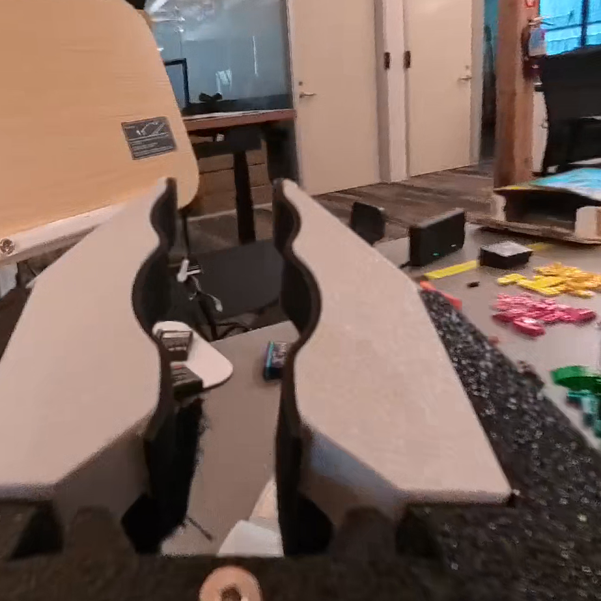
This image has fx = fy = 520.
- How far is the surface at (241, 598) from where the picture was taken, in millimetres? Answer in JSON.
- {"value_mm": 56}
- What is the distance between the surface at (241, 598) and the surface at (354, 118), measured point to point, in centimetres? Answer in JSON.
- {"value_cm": 505.2}
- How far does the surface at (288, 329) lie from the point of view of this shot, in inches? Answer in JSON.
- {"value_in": 23.6}
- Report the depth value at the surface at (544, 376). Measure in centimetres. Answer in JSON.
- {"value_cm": 49.8}
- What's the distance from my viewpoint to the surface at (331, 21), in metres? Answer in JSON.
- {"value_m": 4.358}
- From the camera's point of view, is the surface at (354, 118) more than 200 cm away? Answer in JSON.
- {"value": true}
